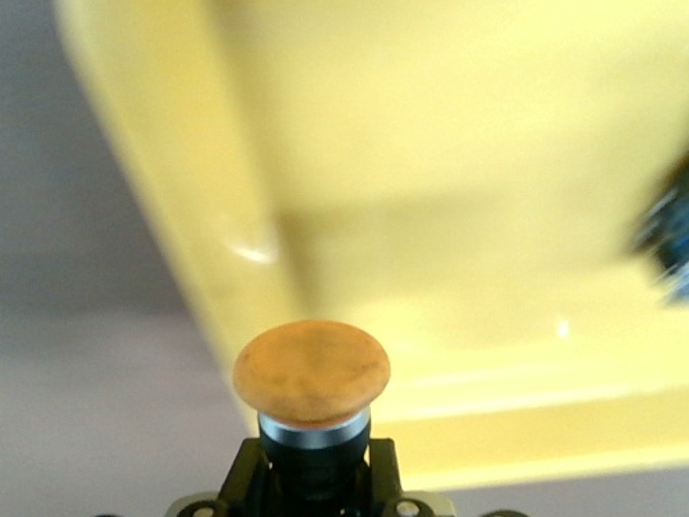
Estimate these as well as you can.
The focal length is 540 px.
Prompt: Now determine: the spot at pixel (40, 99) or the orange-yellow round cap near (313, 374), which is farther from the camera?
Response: the spot at pixel (40, 99)

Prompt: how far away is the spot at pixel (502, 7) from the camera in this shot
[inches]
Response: 5.7 inches

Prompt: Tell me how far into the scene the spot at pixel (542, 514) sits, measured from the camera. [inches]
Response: 14.0 inches

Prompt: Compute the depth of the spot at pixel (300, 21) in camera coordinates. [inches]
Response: 5.7 inches

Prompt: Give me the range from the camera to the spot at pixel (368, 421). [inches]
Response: 5.4 inches

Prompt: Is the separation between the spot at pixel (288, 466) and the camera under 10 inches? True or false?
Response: true

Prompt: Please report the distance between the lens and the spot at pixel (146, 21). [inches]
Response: 5.0 inches

